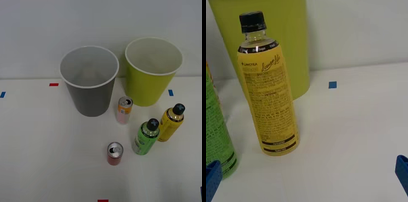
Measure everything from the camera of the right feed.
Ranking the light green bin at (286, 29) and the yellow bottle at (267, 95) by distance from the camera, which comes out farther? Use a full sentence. From the camera's viewpoint, the farther of the light green bin at (286, 29) and the yellow bottle at (267, 95) is the light green bin.
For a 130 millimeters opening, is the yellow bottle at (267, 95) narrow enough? Yep.
